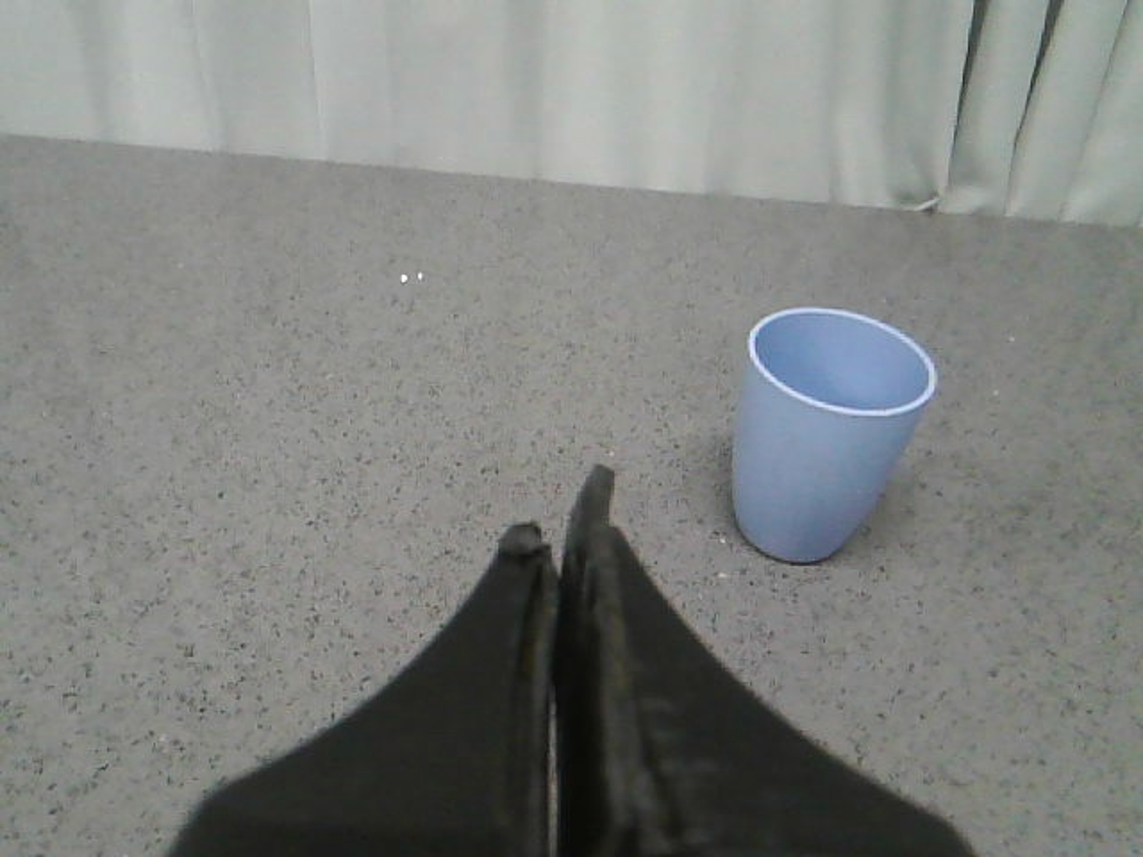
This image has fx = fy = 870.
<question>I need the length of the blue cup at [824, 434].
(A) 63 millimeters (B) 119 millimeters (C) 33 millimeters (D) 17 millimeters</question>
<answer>B</answer>
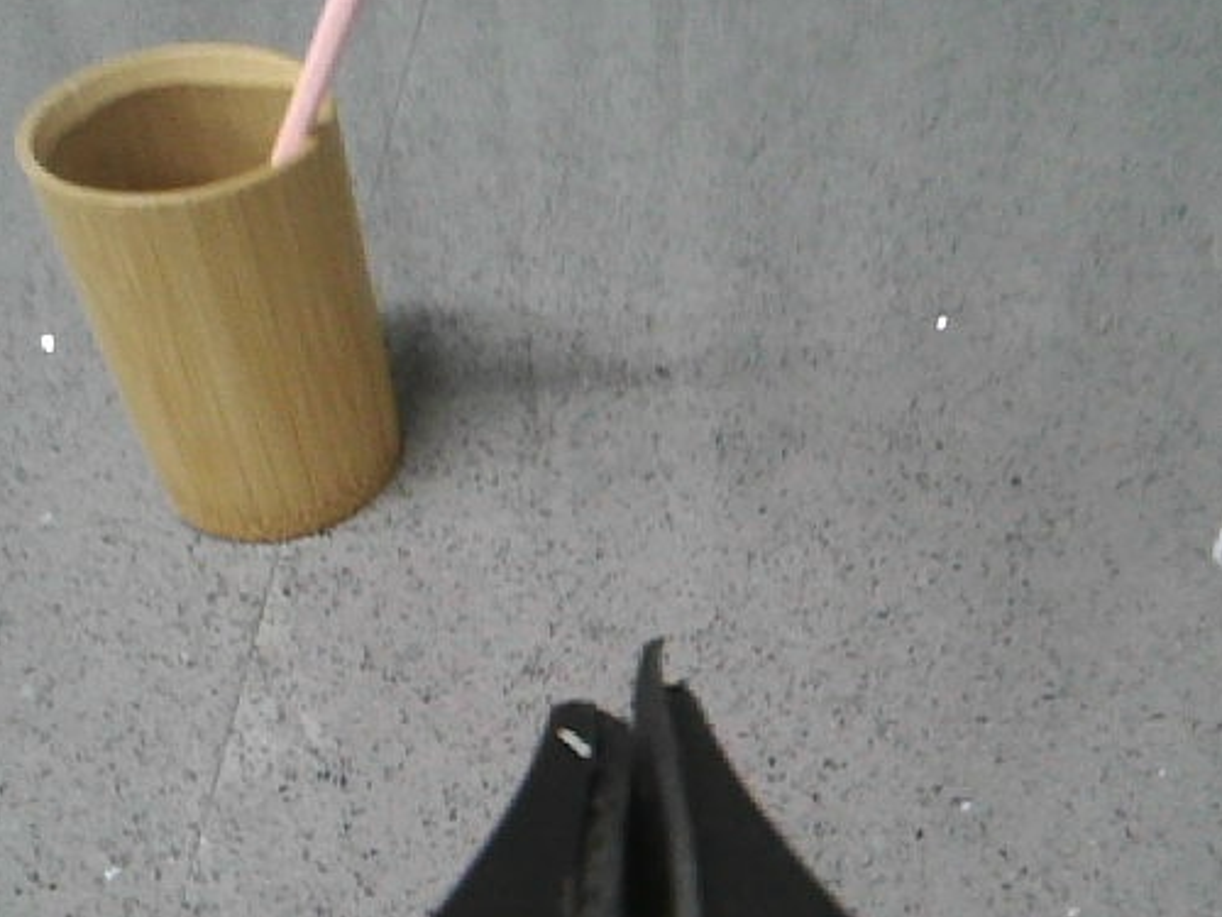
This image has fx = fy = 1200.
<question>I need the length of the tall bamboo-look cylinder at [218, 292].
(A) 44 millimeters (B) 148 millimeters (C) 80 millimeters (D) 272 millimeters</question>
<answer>B</answer>
